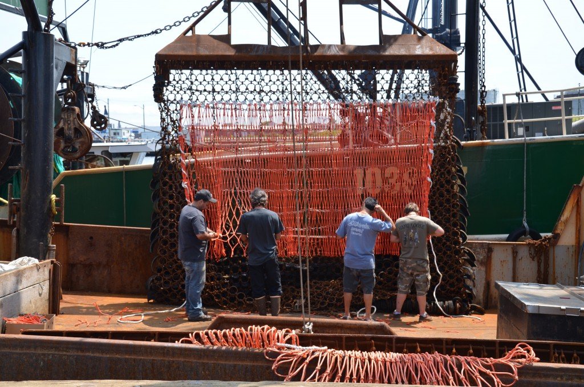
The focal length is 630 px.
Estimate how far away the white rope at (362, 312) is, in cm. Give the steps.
Edges: (356, 312), (376, 312)
Actual size ≈ 29.3 cm
Size in pixels = 376 − 356 = 20 px
Distance = focal length × actual size / size in pixels = 630 × 29.3 / 20 = 923.0 cm
